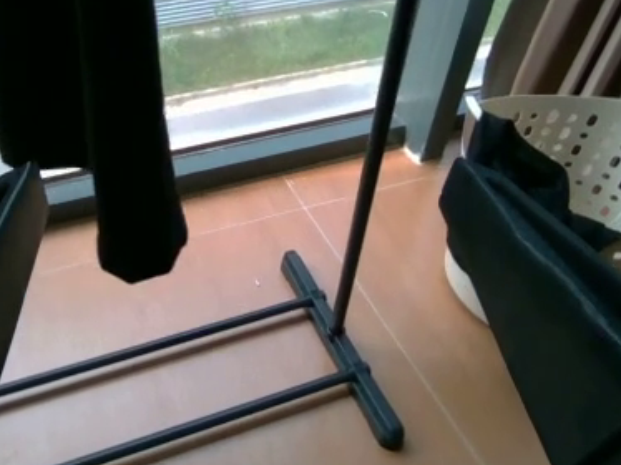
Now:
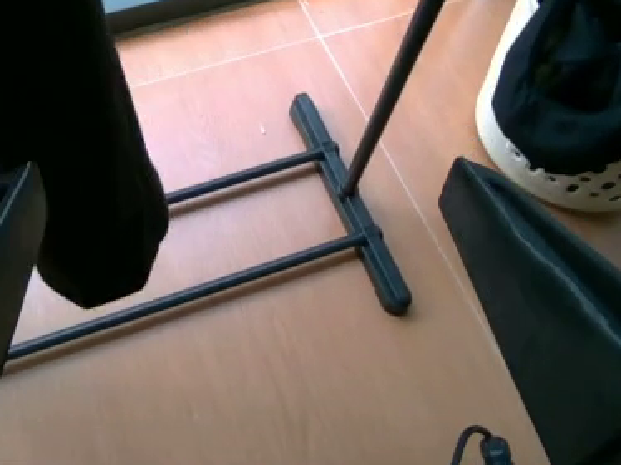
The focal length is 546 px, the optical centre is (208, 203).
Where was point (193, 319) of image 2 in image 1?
[194, 454]
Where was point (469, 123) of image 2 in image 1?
[440, 276]
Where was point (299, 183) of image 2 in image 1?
[292, 329]
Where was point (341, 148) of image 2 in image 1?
[327, 295]
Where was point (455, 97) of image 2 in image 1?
[425, 254]
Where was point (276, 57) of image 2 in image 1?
[267, 223]
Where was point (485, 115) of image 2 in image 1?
[451, 265]
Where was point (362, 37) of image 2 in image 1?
[340, 207]
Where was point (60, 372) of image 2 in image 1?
out of view
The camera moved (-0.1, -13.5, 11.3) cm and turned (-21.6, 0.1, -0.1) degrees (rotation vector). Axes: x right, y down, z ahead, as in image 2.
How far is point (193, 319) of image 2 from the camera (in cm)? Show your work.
Match in image 1: (194, 454)
Lens distortion: small
Without the rotation = (194, 454) rotated by (21.6, -0.1, 0.1) degrees = (194, 232)
Parallax in y = 232 - 319 = -87 px
Pixels from centre = 232 - 203 = 29 px
Depth = (focal length * move down - pixels from centre * move ahead) / parallax = (546 * (-13.5) - 29 * 11.3) / (-87) = (-7371 - 327.7) / (-87) = -7698.7 / (-87) = 88.5 cm
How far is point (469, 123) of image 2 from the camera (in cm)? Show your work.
Match in image 1: (440, 276)
Lens distortion: small
Without the rotation = (440, 276) rotated by (21.6, -0.1, 0.1) degrees = (444, 67)
Parallax in y = 67 - 123 = -56 px
Pixels from centre = 67 - 203 = -136 px
Depth = (focal length * move down - pixels from centre * move ahead) / parallax = (546 * (-13.5) - (-136) * 11.3) / (-56) = (-7371 - (-1536.8)) / (-56) = -5834.2 / (-56) = 104.2 cm
